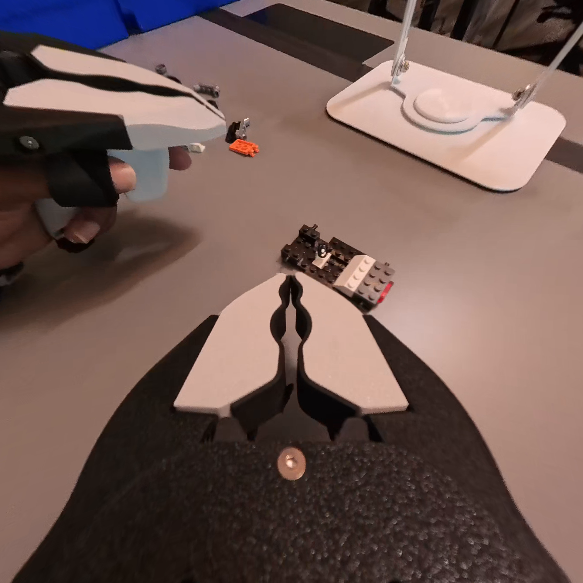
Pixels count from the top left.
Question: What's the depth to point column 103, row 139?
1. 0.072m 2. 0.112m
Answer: 2

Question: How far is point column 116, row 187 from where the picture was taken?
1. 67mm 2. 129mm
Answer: 2

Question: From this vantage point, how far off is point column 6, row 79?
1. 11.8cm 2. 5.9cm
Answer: 1

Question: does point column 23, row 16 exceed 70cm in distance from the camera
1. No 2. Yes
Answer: 1

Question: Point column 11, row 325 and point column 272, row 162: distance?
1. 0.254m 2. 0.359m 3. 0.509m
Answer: 1

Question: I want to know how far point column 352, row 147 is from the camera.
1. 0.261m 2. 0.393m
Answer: 1

